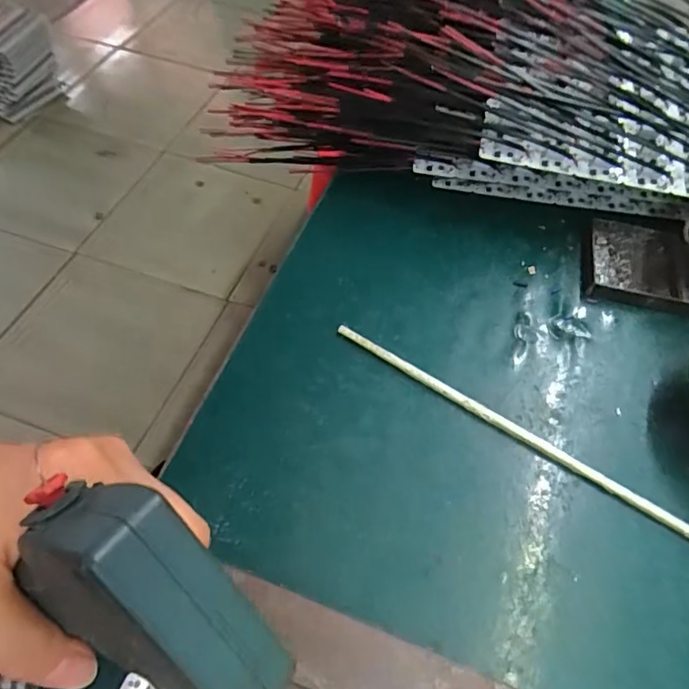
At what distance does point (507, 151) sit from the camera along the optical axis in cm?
36.8

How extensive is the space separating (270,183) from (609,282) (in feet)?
3.32

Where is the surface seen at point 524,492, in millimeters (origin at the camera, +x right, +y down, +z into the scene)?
(106, 86, 308)

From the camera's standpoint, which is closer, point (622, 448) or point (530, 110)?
point (622, 448)

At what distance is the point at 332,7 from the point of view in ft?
1.36

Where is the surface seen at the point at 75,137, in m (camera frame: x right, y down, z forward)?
(-0.681, -0.530, 1.395)

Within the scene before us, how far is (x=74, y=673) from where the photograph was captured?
0.21m

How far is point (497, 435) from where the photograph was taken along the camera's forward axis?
1.076 feet

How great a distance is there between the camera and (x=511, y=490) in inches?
12.13

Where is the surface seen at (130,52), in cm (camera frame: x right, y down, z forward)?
(-62.2, -85.9, 158.0)

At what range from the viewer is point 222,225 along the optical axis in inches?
50.01

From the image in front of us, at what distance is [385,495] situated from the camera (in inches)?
12.03

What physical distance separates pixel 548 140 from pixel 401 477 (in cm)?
26.2

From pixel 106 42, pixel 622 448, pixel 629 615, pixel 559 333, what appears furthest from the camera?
pixel 106 42

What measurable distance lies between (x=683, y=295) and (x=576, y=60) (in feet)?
0.66

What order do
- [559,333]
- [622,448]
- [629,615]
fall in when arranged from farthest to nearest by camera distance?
[559,333], [622,448], [629,615]

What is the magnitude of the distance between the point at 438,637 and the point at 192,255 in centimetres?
109.0

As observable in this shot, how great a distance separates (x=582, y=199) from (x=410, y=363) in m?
0.22

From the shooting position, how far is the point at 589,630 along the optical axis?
0.27 metres

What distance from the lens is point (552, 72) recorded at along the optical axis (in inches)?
15.64

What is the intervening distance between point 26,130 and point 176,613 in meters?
1.61

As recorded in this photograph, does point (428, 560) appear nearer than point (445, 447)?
Yes
